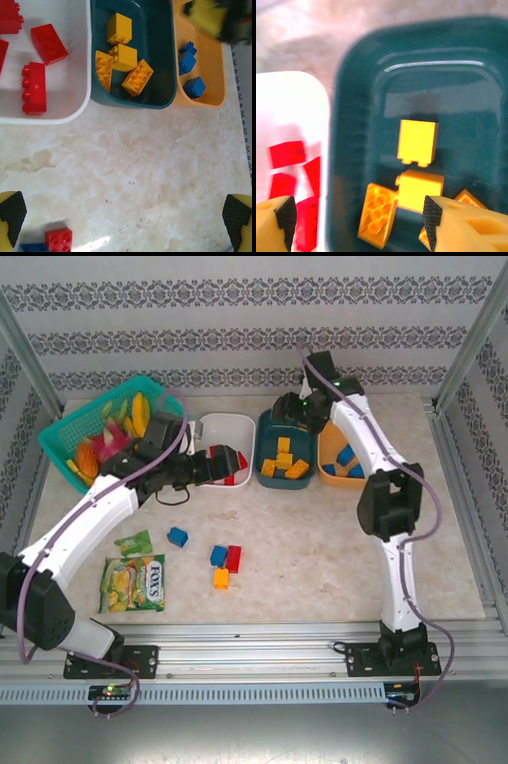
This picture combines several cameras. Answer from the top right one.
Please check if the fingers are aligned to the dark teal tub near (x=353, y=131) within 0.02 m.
no
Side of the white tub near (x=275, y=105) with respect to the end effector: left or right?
left
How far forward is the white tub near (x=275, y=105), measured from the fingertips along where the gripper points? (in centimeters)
approx. 23.5 cm
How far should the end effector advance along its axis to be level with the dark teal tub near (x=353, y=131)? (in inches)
approx. 5.6 in
